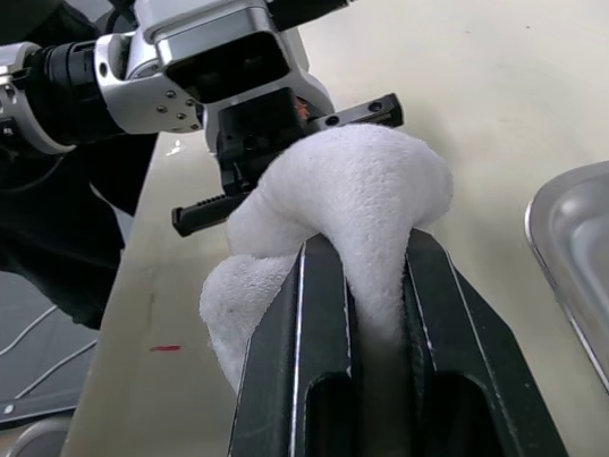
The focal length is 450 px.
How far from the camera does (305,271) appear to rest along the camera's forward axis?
70mm

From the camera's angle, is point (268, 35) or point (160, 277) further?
point (160, 277)

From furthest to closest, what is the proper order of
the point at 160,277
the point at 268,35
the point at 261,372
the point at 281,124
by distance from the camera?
the point at 160,277
the point at 281,124
the point at 268,35
the point at 261,372

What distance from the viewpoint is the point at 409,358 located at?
2.58 inches

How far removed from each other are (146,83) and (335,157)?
0.188m

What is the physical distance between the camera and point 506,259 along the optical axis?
224 mm

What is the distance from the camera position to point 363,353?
0.067 meters

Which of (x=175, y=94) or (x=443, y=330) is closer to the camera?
(x=443, y=330)

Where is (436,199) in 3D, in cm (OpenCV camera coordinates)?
(2.7, -0.6, 9.1)

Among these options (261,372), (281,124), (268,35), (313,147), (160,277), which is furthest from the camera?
(160,277)

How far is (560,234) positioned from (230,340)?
7.40 inches

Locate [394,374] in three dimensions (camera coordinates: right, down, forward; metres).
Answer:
(0.013, 0.022, 0.066)

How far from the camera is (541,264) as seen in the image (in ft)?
0.710

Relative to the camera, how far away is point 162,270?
286mm

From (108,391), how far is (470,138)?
26.3 cm

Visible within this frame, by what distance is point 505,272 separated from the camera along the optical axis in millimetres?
219

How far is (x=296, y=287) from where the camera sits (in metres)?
0.069

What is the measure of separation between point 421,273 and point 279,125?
12.3 cm

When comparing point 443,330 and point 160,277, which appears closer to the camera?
point 443,330

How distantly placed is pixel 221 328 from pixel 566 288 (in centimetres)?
17.2

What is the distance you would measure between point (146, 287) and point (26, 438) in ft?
0.558

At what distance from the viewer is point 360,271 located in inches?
2.76

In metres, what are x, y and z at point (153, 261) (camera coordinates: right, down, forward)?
(-0.098, 0.021, 0.293)
